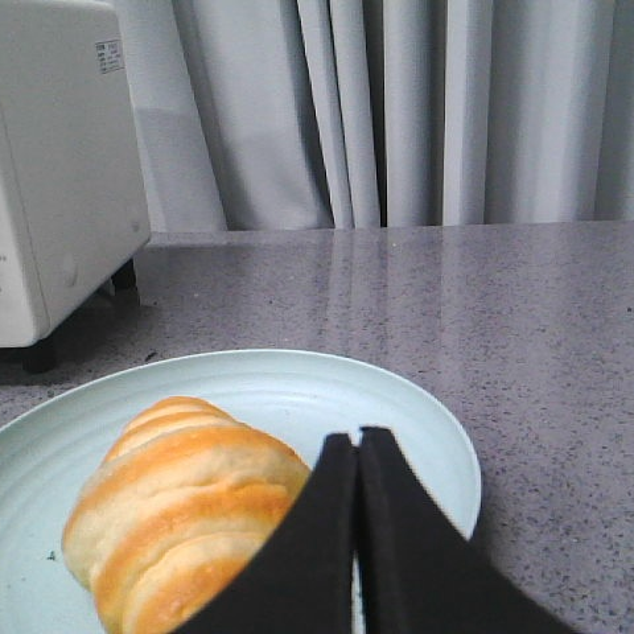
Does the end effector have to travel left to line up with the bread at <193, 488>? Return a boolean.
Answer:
True
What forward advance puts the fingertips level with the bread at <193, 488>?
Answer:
It's 8.1 cm.
